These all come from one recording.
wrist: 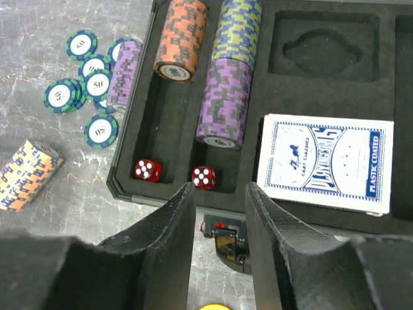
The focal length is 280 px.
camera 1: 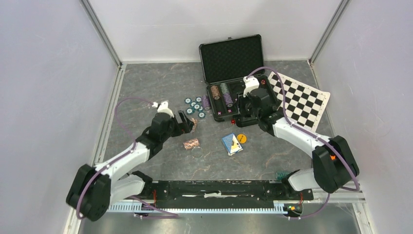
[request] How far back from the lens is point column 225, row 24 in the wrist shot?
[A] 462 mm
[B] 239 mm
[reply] B
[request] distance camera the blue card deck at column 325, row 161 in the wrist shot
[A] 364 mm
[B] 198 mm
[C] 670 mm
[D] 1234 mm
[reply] B
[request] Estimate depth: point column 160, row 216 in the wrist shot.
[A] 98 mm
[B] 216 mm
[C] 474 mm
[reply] A
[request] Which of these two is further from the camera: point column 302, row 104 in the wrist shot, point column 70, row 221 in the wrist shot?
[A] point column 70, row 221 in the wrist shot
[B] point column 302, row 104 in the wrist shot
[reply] A
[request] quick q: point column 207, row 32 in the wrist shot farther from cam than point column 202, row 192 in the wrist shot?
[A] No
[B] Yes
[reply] B
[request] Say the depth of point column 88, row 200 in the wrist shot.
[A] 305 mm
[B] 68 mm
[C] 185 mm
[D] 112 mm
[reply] A
